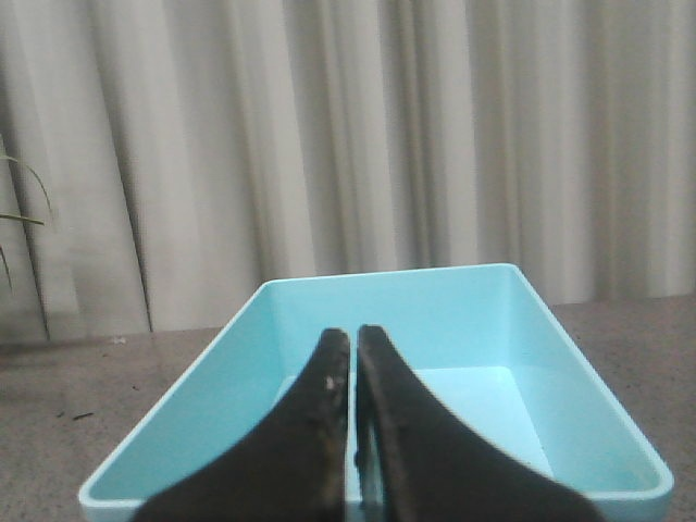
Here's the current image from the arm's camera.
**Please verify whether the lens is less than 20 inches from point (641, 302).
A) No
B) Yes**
A

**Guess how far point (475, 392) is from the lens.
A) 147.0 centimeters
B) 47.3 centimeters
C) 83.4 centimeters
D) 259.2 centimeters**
B

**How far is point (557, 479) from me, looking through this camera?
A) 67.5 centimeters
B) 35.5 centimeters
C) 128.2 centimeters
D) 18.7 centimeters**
B

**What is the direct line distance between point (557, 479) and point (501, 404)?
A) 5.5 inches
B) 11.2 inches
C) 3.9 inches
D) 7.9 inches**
C

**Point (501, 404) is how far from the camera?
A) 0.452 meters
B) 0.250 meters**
A

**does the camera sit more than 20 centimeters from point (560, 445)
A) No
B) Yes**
B

